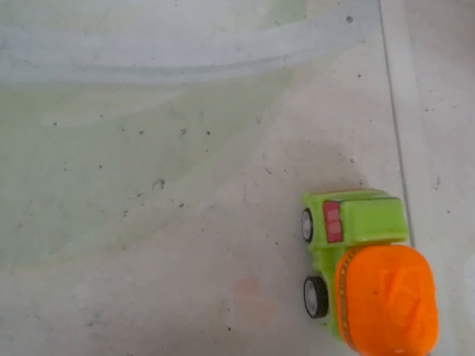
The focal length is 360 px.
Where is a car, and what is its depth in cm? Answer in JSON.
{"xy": [372, 283], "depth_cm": 9.9}
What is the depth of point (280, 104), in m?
0.134
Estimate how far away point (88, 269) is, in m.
0.110
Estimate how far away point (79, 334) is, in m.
0.107
